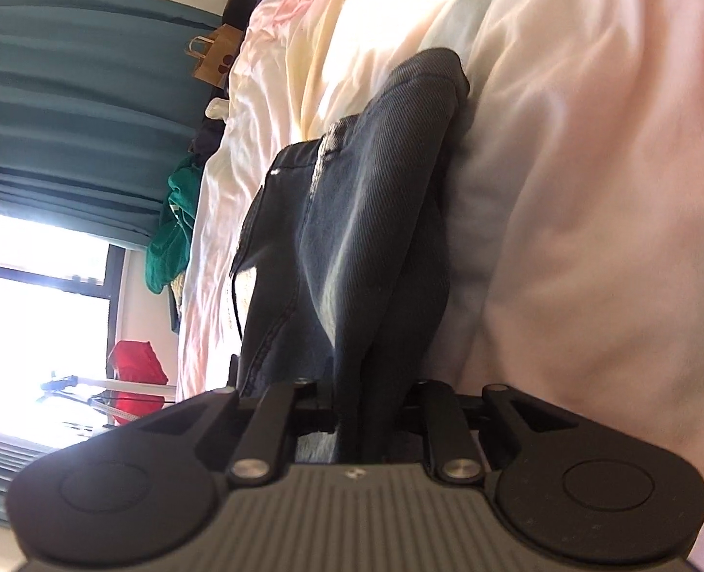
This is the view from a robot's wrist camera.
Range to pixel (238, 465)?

about 5.7cm

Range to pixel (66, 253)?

about 142.9cm

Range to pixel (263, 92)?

about 42.6cm

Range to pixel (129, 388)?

about 107.2cm

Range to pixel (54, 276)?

about 141.0cm

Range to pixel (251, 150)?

about 42.5cm

